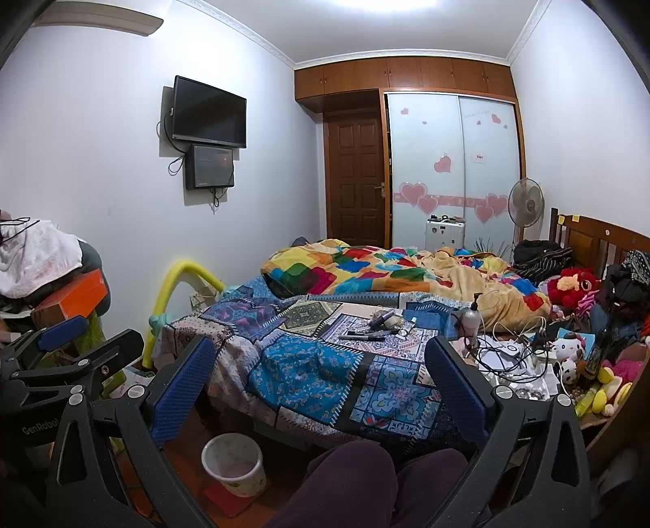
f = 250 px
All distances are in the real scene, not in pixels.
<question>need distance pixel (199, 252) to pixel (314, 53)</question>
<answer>2.48m.</answer>
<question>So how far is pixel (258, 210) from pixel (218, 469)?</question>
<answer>1.93m.</answer>
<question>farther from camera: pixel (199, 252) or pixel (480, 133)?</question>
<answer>Pixel (480, 133).</answer>
